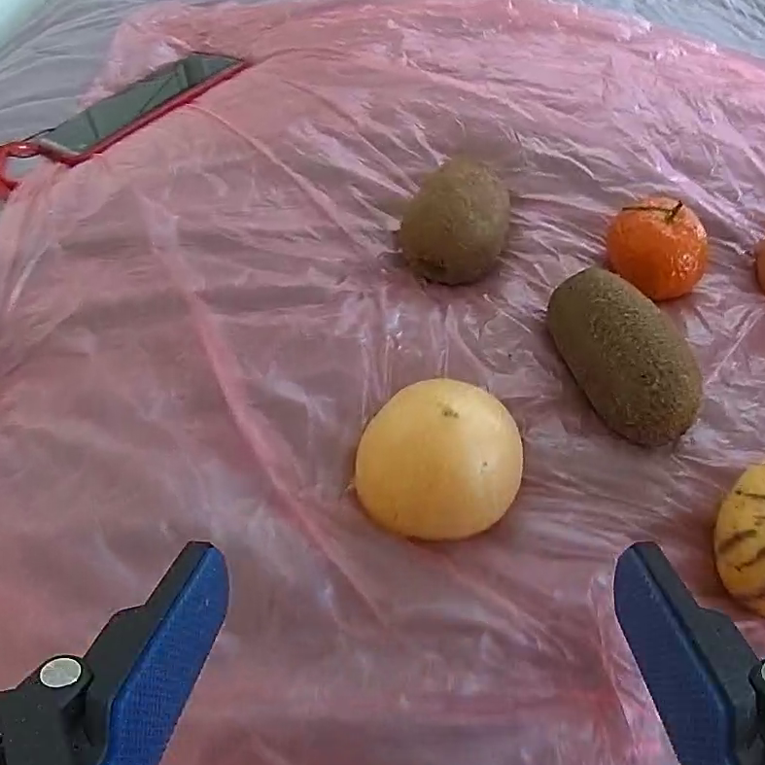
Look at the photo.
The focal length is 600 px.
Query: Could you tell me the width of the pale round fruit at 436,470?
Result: approx. 5.1 centimeters
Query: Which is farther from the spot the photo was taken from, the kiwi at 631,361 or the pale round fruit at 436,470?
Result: the kiwi
